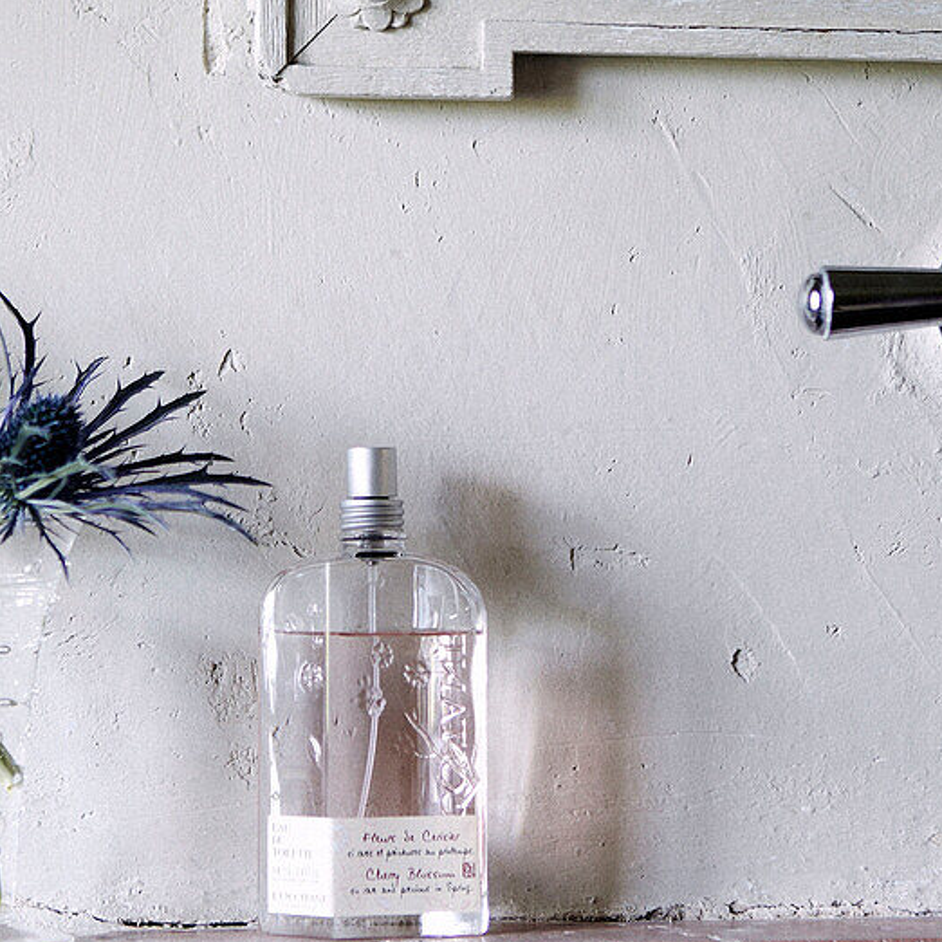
the clear glass bottle at pixel x=374, y=733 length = 15.5 cm
camera range to the blue thistle flower at pixel x=62, y=435 = 73.5 cm
camera range to the clear glass bottle at pixel x=374, y=733 = 74.6 cm
